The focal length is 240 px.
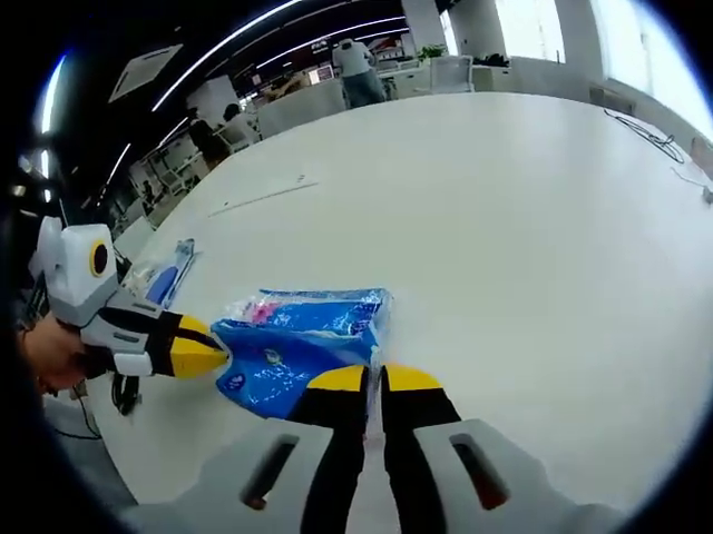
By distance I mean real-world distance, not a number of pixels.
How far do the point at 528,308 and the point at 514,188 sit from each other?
15.5cm

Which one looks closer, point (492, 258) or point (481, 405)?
point (481, 405)

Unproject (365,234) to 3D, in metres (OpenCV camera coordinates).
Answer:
(-0.003, -0.026, 0.234)

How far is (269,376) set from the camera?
142mm

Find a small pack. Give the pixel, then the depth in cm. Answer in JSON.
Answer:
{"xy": [167, 277], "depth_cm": 29.3}

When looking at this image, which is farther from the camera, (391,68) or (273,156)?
(391,68)

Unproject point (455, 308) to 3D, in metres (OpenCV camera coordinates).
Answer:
(0.060, 0.034, 0.155)

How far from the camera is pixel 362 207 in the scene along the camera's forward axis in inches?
10.57

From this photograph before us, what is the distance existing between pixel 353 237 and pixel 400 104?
0.652 metres

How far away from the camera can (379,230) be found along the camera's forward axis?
23.2 cm

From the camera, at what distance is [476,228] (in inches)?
7.84

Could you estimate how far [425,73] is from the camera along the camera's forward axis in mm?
2033

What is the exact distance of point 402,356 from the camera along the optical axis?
0.143m

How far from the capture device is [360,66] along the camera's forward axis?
1.906m

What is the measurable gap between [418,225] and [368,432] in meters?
0.182

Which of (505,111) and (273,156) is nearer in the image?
(505,111)

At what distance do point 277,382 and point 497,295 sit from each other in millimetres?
167

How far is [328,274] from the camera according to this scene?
211 mm
